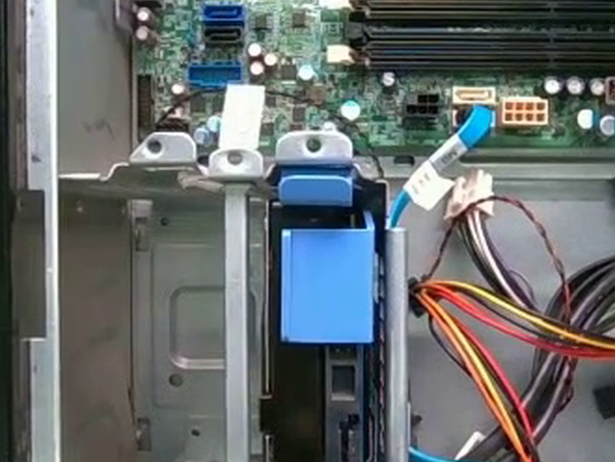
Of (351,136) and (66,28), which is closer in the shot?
(66,28)

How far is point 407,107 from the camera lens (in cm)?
30.9

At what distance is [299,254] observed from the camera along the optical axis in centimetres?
17.2

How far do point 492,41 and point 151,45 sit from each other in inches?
5.69

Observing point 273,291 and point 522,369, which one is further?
point 522,369

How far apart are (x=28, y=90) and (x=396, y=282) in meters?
0.10

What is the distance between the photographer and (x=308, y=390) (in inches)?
6.97

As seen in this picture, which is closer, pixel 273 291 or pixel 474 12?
pixel 273 291

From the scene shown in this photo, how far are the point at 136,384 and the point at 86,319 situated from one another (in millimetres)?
78

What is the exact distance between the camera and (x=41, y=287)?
16.4 cm

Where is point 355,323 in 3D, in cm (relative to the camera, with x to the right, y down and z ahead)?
(1.1, 2.2, 17.3)

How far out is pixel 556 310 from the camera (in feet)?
0.92

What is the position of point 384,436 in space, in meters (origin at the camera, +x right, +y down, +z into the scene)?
(0.019, 0.051, 0.183)

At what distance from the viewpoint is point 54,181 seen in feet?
0.54

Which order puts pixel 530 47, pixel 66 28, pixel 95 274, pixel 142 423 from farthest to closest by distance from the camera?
1. pixel 142 423
2. pixel 530 47
3. pixel 95 274
4. pixel 66 28

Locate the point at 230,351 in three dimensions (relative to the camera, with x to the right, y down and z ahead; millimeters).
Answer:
(-18, 29, 177)

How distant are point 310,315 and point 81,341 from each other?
11.5cm

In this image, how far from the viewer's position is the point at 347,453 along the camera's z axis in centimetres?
17.8

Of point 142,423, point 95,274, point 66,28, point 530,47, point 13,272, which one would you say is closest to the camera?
point 13,272

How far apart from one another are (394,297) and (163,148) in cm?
6.6

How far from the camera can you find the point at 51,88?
0.16m

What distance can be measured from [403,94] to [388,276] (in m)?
0.15

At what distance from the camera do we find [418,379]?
330 mm
